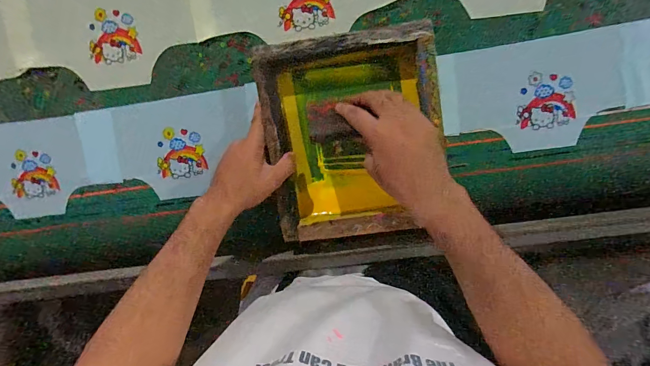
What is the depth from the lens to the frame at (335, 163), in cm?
47.7
